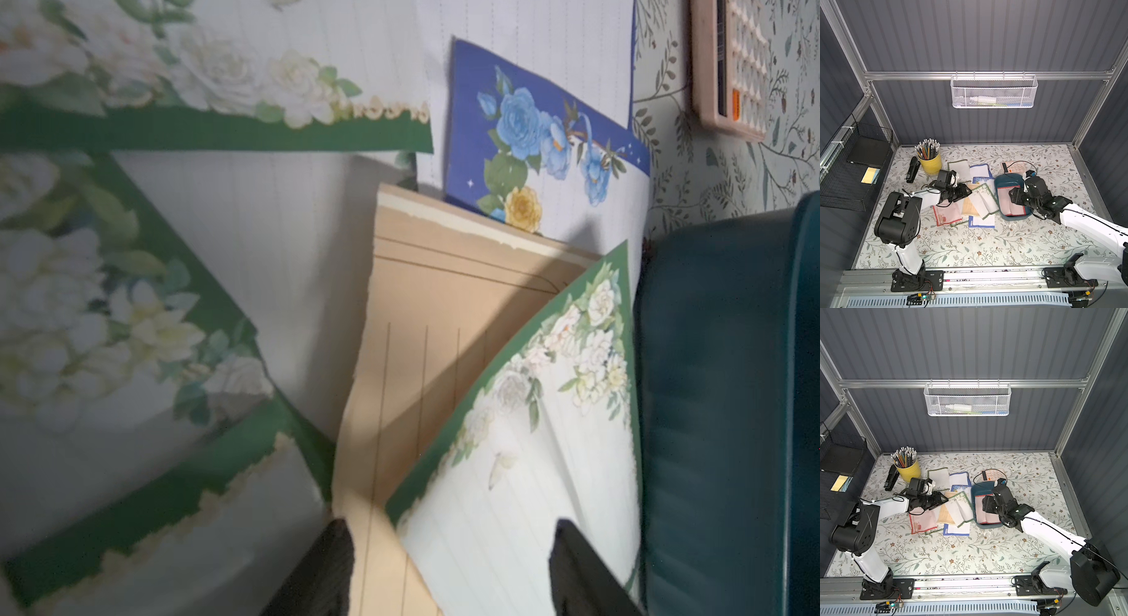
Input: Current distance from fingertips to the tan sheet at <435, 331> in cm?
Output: 4.8 centimetres.
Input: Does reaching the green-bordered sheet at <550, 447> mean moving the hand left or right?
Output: Right.
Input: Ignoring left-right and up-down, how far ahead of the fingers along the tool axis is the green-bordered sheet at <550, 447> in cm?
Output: 4.6 centimetres.
